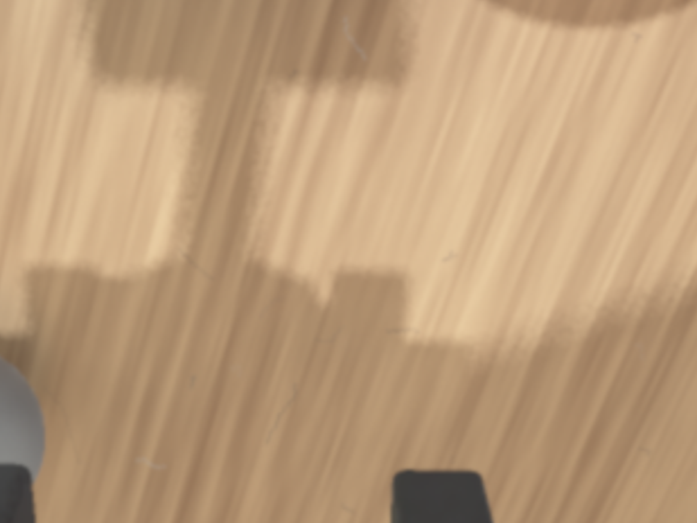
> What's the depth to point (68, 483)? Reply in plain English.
I'd estimate 24.1 cm.
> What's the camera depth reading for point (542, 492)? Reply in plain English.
Maybe 24.5 cm.
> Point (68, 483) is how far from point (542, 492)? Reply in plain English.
approx 10.8 cm
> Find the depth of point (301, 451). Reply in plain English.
Maybe 23.9 cm.
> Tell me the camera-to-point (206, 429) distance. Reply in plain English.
Approximately 23.6 cm.
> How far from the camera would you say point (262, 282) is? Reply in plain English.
Roughly 22.2 cm.
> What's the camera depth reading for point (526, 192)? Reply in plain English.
Approximately 21.5 cm.
